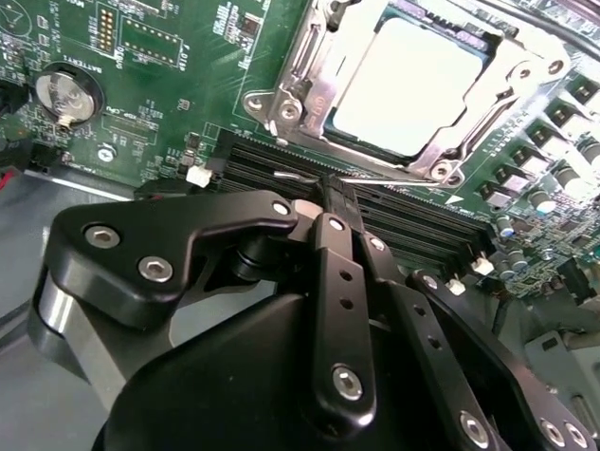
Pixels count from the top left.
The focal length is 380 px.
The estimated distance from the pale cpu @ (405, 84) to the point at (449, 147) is 36 mm.
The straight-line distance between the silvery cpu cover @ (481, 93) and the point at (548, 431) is 106 mm.
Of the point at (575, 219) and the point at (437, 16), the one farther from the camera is the point at (575, 219).
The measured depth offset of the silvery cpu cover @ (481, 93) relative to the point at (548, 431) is 55 mm.
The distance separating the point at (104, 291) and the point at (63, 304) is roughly 12 mm.
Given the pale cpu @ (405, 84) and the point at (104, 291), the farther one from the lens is the pale cpu @ (405, 84).
